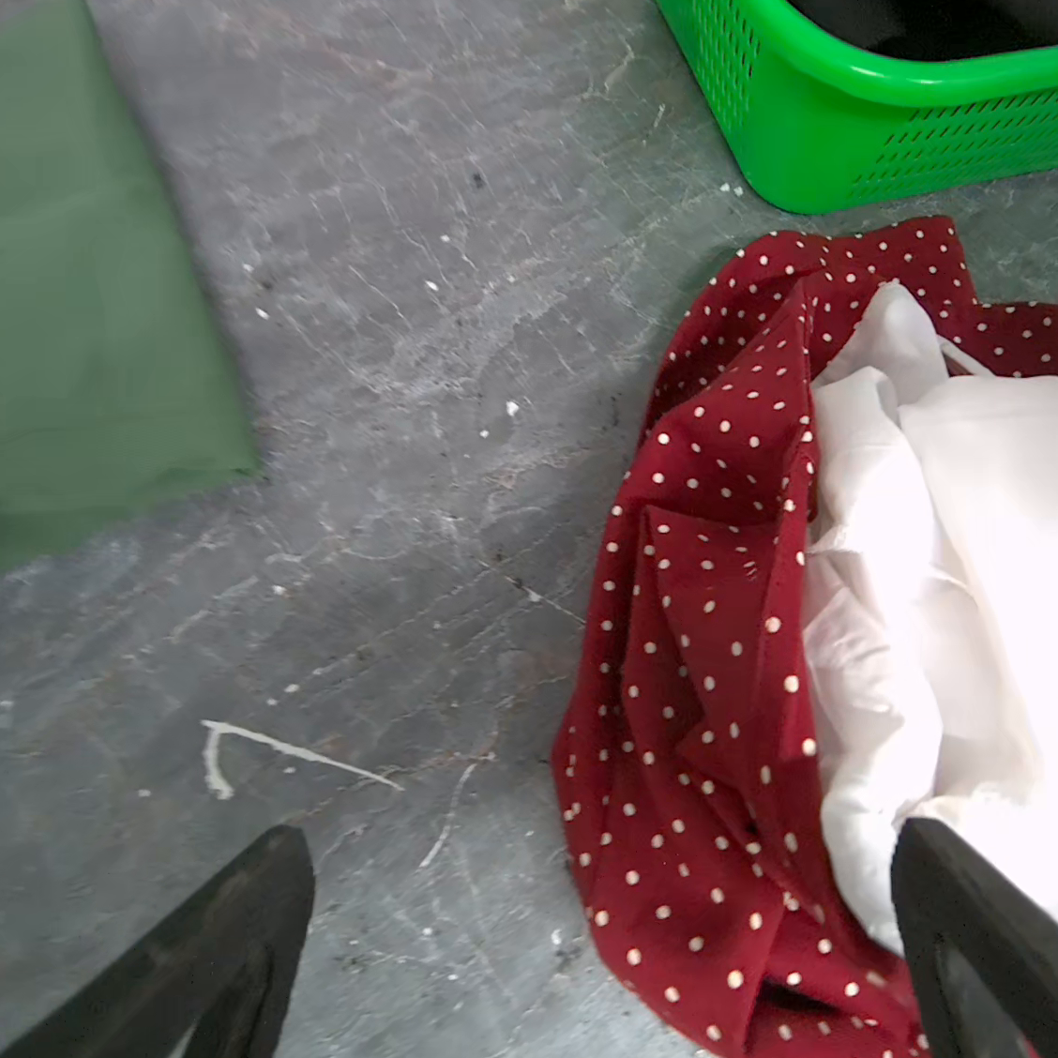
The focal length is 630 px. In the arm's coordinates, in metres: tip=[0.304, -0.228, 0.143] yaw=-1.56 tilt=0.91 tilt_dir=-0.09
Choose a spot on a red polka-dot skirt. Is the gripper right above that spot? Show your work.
Red polka-dot skirt: pixel (728, 931)
Spot straight below the gripper: (558, 848)
Error right in the picture ≈ 0.044 m
Error up in the picture ≈ -0.017 m
Picture right, in the arm's axes = (cos(yaw), sin(yaw)) = (cos(-1.56), sin(-1.56)) = (0.011, -1.000)
Picture up, in the arm's axes = (-sin(yaw), cos(yaw)) = (1.000, 0.011)
Move = error right · picture right + error up · picture up = 0.044 · (0.011, -1.000) + (-0.017) · (1.000, 0.011) = (-0.017, -0.044) m
Goal = tip + move = (0.304, -0.228) + (-0.017, -0.044) = (0.287, -0.272) m
Distance to move = √((-0.017)² + (-0.044)²) = 0.047 m
Lined up (within 0.02 m)? 0.047 ≥ 0.02, so no
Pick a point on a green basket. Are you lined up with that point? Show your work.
Green basket: pixel (846, 127)
Spot straight below the gripper: (558, 848)
Error right in the picture ≈ 0.111 m
Error up in the picture ≈ 0.258 m
Picture right, in the arm's axes = (cos(yaw), sin(yaw)) = (cos(-1.56), sin(-1.56)) = (0.011, -1.000)
Picture up, in the arm's axes = (-sin(yaw), cos(yaw)) = (1.000, 0.011)
Move = error right · picture right + error up · picture up = 0.111 · (0.011, -1.000) + 0.258 · (1.000, 0.011) = (0.259, -0.108) m
Goal = tip + move = (0.304, -0.228) + (0.259, -0.108) = (0.563, -0.336) m
Distance to move = √(0.259² + (-0.108)²) = 0.281 m
Lined up (within 0.02 m)? 0.281 ≥ 0.02, so no
